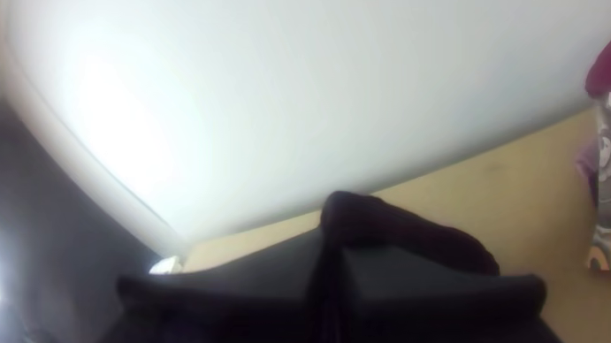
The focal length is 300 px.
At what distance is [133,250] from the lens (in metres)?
1.61

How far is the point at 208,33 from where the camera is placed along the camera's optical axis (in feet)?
1.71

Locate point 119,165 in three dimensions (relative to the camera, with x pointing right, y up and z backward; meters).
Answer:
(-0.742, 0.012, -1.048)

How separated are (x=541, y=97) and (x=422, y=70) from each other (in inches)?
9.34

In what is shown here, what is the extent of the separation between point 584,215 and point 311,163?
1.815 feet

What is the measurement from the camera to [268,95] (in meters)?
0.59

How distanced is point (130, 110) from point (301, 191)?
1.826 ft

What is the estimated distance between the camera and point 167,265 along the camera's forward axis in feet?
3.35

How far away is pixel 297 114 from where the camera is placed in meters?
0.60

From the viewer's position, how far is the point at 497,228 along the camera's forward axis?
1.062ft

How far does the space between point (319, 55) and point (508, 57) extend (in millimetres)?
327

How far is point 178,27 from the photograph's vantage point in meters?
0.53

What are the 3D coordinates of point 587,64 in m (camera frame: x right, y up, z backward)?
(0.495, 0.183, -0.336)

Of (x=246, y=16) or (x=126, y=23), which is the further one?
(x=126, y=23)

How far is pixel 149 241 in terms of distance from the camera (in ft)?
5.23

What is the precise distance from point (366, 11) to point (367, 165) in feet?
1.09

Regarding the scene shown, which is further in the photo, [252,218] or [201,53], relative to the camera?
[252,218]

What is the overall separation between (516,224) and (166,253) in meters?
1.74

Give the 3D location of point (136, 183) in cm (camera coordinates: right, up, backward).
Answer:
(-68.4, -5.7, -109.3)

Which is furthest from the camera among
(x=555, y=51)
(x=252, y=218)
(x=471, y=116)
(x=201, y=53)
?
(x=252, y=218)

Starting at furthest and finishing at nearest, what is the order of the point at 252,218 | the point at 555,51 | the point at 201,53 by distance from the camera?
the point at 252,218 > the point at 201,53 > the point at 555,51

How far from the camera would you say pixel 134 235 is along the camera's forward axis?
1651 millimetres

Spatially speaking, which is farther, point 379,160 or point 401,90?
point 379,160
